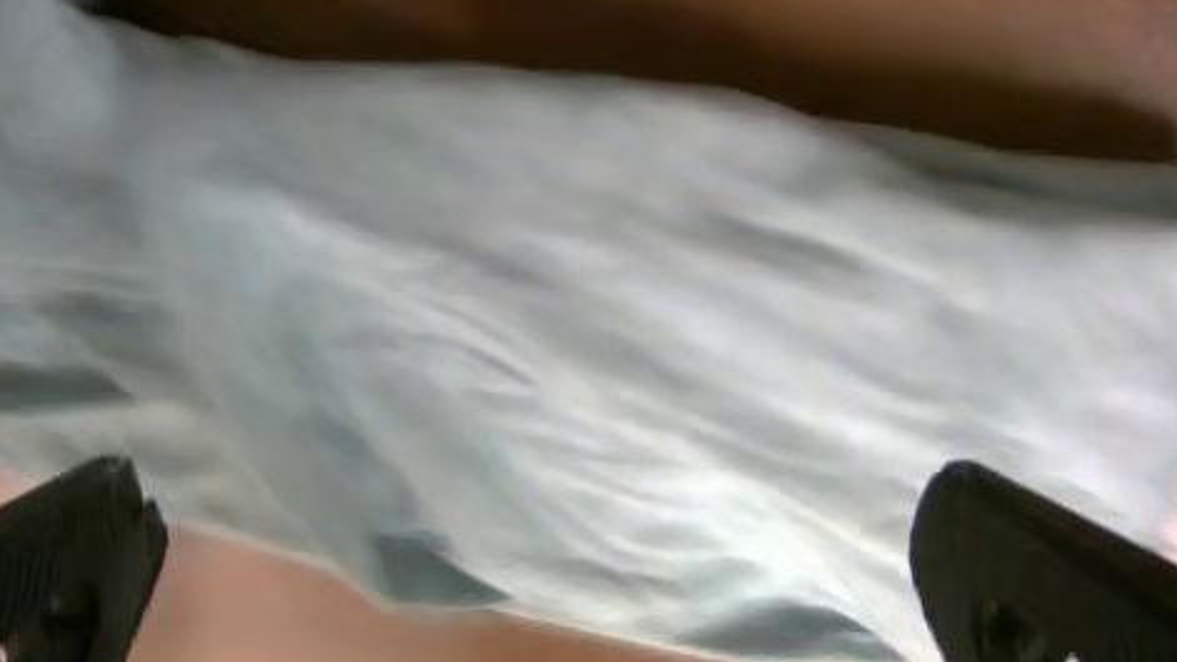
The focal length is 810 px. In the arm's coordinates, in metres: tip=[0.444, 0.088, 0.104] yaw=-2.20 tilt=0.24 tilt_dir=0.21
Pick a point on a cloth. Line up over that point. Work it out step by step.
Cloth: at (548, 343)
Going straight down, the gripper lands at: (600, 353)
Offset right in the image ≈ -0.011 m
Offset up in the image ≈ 0.002 m
Image right, in the arm's axes = (cos(yaw), sin(yaw)) = (cos(-2.20), sin(-2.20)) = (-0.589, -0.808)
Image up, in the arm's axes = (-sin(yaw), cos(yaw)) = (0.808, -0.589)
Move = offset right × image right + offset up × image up = -0.011 × (-0.589, -0.808) + 0.002 × (0.808, -0.589) = (0.008, 0.008) m
Goal = tip + move = (0.444, 0.088) + (0.008, 0.008) = (0.452, 0.096) m
Distance to move = √(0.008² + 0.008²) = 0.011 m
Lined up before the move (within 0.02 m)? 0.011 < 0.02, so yes
